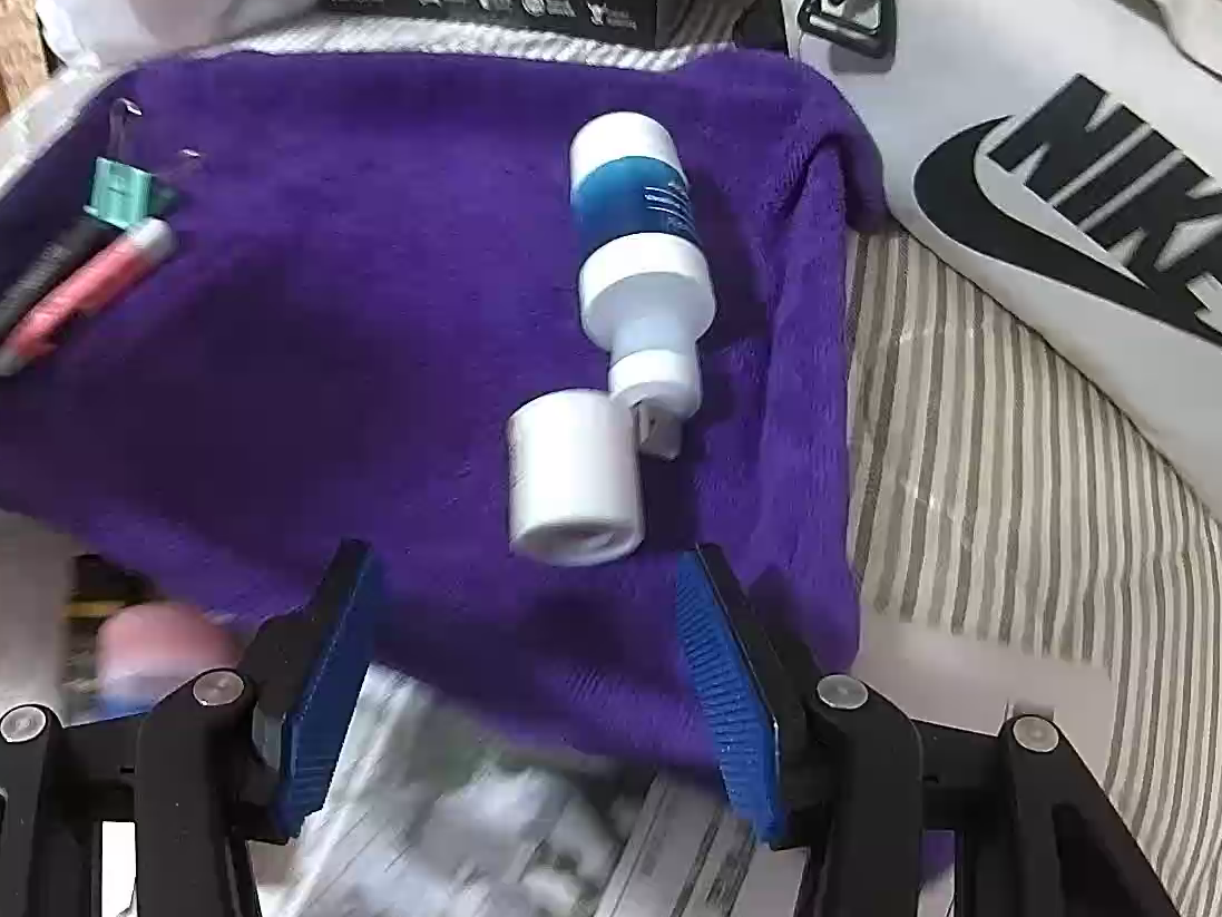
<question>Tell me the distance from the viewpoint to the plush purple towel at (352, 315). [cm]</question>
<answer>Approx. 21.1 cm.</answer>
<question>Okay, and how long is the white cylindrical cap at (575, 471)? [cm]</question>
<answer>Approx. 4.0 cm.</answer>
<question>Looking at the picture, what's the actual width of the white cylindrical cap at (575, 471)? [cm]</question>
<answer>Approx. 2.8 cm.</answer>
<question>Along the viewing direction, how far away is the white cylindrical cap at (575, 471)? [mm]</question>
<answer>Approx. 145 mm.</answer>
